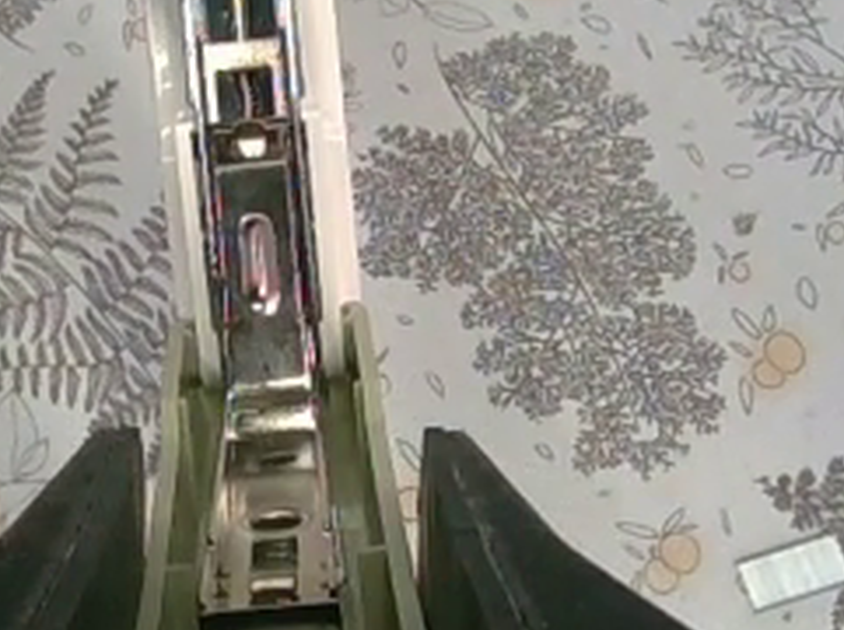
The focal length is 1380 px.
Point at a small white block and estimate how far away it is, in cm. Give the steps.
Position in the image: (810, 568)
Edge pixels: (745, 589), (841, 557)
Span in the image = √((841 - 745)² + (589 - 557)²) = 101 px
Actual span ≈ 2.5 cm
Distance = focal length · actual span / span in the image = 1380 · 2.5 / 101 = 34.2 cm
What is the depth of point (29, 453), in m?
0.364
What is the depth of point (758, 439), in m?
0.346
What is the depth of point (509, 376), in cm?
35.9
